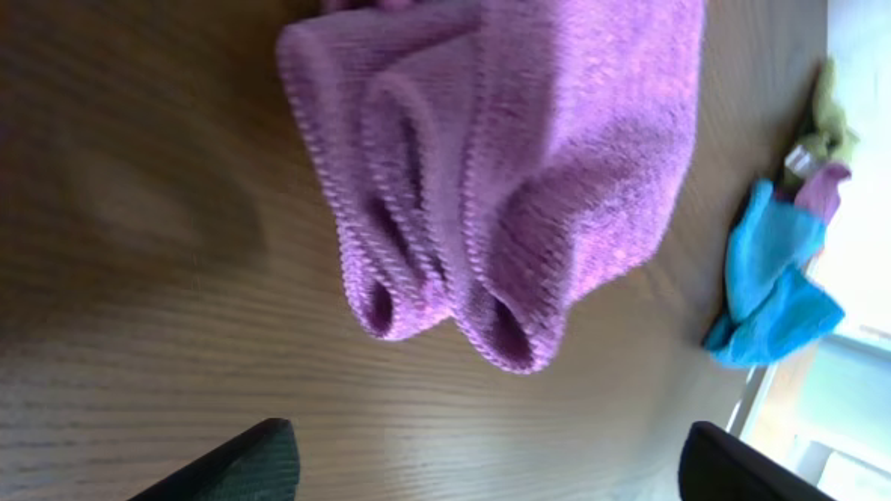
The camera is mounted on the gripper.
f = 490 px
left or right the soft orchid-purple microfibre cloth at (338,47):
left
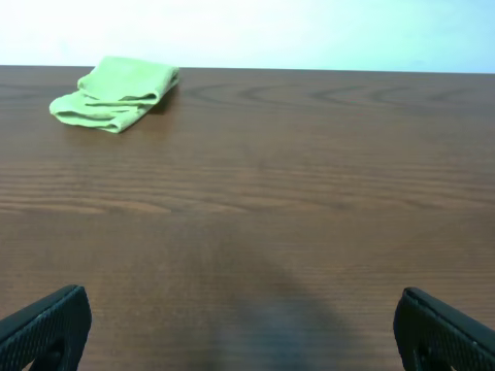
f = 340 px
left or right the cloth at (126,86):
left
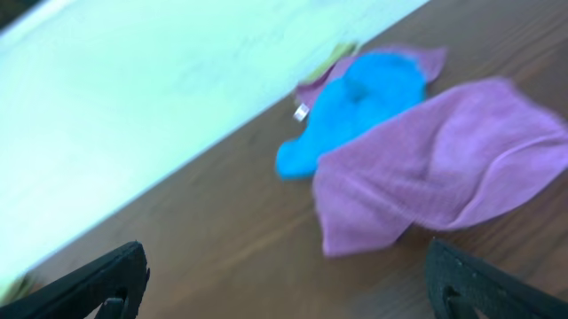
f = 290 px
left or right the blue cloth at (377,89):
right
